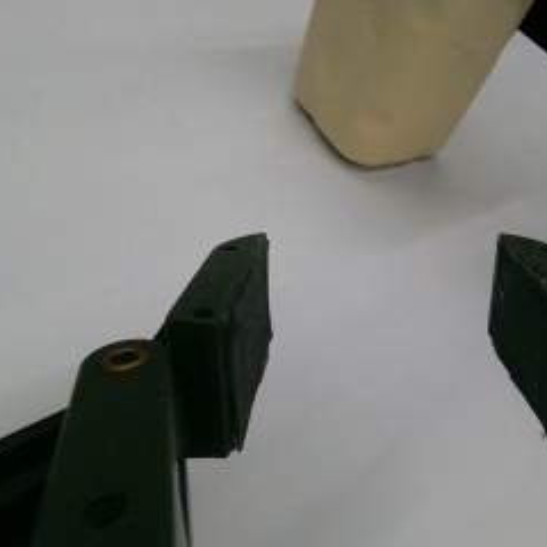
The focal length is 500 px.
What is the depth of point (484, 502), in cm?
18.3
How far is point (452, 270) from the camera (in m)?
0.26
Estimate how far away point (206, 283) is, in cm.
8.7
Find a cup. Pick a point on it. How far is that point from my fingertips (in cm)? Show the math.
Where the fingertips would meet: at (393, 282), depth: about 11.2 cm
Cup: at (395, 78), depth: about 23.6 cm
Ahead = object depth - fingertip depth = 23.6 - 11.2 = 12.4 cm
Right of the fingertips: about 1.2 cm
Down from the fingertips: about -9.5 cm
Total distance = sqrt(ahead^2 + right^2 + down^2) = sqrt(12.4^2 + 1.2^2 + (-9.5)^2) = 15.7 cm
